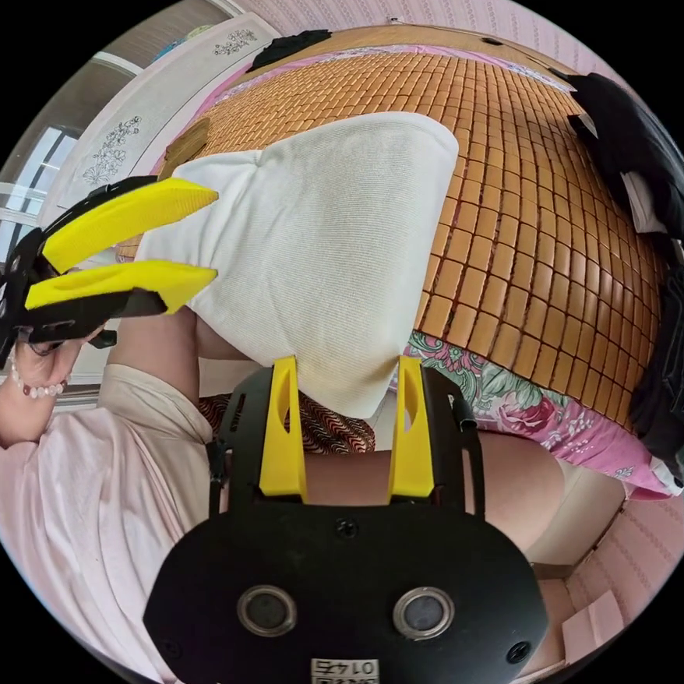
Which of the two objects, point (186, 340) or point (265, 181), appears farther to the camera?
point (186, 340)

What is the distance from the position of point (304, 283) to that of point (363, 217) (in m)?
0.070

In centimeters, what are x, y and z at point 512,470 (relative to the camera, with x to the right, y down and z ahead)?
(15.8, 11.5, 14.0)

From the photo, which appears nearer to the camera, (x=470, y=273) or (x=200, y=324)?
(x=470, y=273)

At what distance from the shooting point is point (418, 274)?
0.506 feet

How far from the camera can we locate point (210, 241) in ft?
0.833

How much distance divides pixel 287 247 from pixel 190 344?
34.5cm

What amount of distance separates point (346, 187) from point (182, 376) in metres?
0.374

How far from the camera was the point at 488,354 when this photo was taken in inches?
6.86

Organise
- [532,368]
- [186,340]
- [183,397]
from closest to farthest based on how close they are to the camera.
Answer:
[532,368], [183,397], [186,340]

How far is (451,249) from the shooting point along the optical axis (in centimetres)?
19.2

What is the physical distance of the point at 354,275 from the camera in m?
0.153

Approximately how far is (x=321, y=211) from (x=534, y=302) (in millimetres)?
218

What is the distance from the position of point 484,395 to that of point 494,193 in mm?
225

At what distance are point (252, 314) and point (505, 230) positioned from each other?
0.274m

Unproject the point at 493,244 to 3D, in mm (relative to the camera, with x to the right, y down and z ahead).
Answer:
(154, -103, 179)

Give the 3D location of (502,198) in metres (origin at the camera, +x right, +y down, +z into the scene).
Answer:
(0.180, -0.166, 0.175)

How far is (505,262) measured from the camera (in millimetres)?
173

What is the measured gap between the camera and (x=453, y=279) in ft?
0.622

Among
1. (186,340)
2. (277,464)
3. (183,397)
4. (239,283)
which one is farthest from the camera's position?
(186,340)

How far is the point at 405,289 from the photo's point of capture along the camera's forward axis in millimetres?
149

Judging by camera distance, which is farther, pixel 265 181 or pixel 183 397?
pixel 183 397

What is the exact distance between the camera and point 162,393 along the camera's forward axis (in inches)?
10.54
